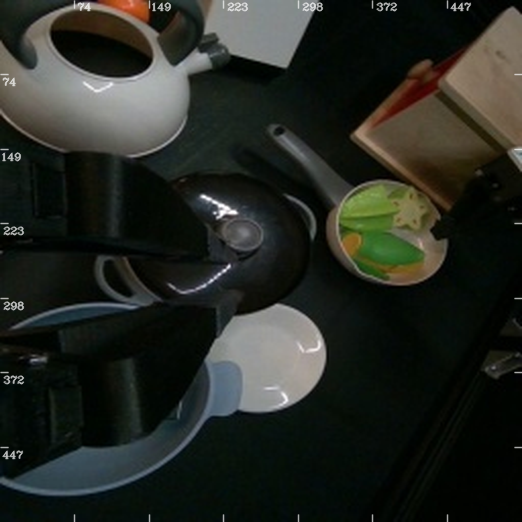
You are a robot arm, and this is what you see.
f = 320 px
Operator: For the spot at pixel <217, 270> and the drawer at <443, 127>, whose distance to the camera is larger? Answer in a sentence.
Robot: The drawer at <443, 127> is the farther one.
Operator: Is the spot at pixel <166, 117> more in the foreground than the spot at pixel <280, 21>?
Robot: Yes
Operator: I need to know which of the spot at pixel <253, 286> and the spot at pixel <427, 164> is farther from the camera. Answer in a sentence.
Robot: The spot at pixel <427, 164>, it's more distant.
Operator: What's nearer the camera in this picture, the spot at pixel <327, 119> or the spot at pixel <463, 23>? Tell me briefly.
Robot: Looks like the spot at pixel <327, 119>.
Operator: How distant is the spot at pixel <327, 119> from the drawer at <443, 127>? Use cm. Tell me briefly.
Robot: Best guess: 10.5 centimetres.
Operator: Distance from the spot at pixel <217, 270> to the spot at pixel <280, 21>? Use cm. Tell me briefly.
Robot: Straight line: 28.7 centimetres.
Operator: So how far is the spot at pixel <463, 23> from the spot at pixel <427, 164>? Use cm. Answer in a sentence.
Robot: They're about 34.4 centimetres apart.
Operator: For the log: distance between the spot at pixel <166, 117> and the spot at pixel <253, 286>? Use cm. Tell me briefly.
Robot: Roughly 16.1 centimetres in a straight line.
